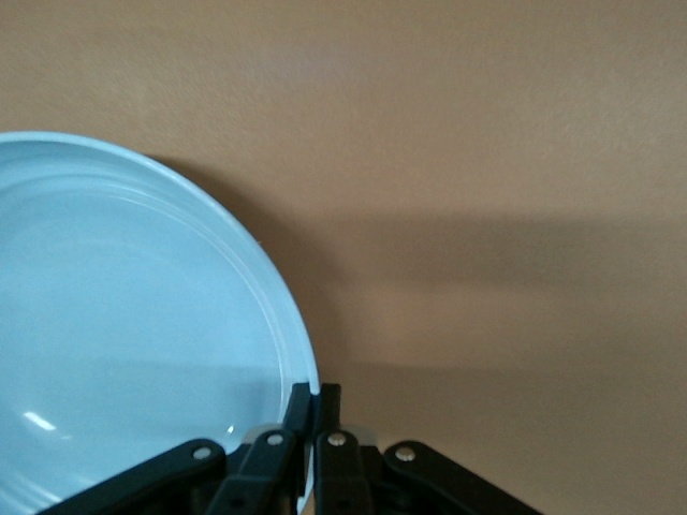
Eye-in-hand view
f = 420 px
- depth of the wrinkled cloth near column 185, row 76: not in this picture
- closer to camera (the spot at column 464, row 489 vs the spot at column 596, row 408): the spot at column 464, row 489
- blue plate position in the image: column 129, row 322
